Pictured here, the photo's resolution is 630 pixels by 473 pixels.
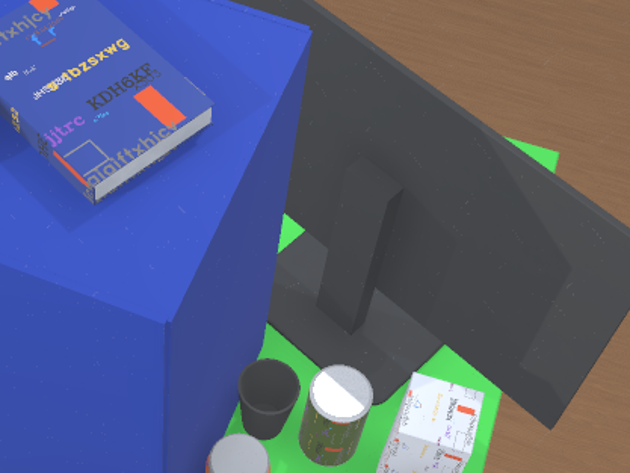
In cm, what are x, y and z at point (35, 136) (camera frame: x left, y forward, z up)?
(20.4, 88.6, 7.3)

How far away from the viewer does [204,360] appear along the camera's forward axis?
103.5 centimetres

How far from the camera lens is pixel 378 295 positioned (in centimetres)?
147.6

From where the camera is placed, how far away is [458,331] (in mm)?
1324

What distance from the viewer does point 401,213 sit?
126.5 centimetres

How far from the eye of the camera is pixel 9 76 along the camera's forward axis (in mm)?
906

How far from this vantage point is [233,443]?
4.015 feet

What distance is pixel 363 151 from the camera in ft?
4.08

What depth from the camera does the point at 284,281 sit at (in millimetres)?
1471

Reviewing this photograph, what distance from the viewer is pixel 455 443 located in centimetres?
115.7
